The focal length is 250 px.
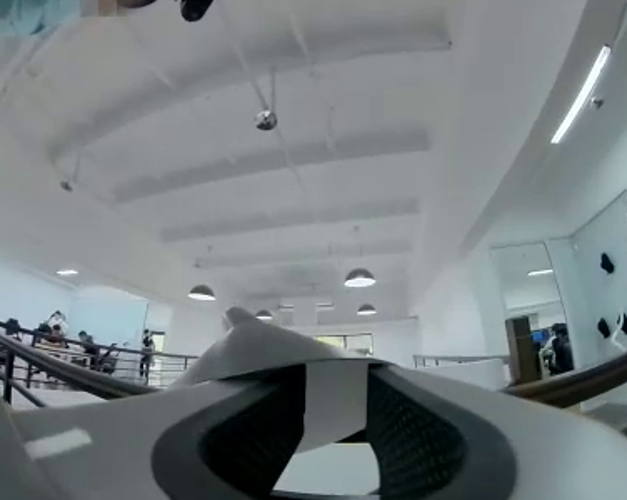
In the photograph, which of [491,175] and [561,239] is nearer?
[491,175]

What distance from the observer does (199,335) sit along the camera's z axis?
20.562ft

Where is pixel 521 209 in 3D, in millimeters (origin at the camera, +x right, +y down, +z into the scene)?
(3016, -585, 2983)

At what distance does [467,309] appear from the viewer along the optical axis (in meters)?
3.017

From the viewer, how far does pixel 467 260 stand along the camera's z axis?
2983 millimetres

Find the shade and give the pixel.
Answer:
[329,417]

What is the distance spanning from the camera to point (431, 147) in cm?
316.4

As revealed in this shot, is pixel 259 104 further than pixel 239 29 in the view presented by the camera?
Yes

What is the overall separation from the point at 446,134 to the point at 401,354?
5.304 metres

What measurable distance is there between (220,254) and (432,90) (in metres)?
5.447

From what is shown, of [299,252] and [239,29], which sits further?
[299,252]

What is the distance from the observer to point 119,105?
8.193 feet

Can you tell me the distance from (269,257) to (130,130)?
389.4cm

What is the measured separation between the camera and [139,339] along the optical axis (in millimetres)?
5854

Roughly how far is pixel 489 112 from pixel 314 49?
1.717 meters

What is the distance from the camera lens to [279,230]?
5098 mm

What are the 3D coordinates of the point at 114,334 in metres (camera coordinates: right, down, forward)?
(-5.108, 2.160, 5.489)

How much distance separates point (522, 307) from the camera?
267.5 cm
